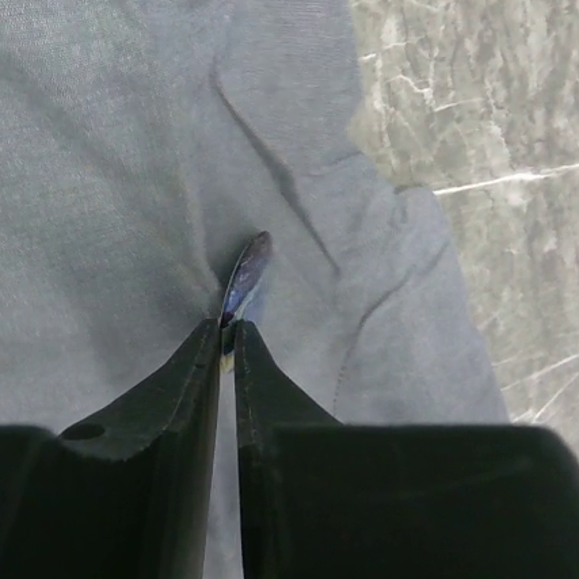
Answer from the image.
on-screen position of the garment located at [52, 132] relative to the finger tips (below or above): above
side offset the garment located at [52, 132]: left: 4.4cm
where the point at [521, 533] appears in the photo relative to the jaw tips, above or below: below
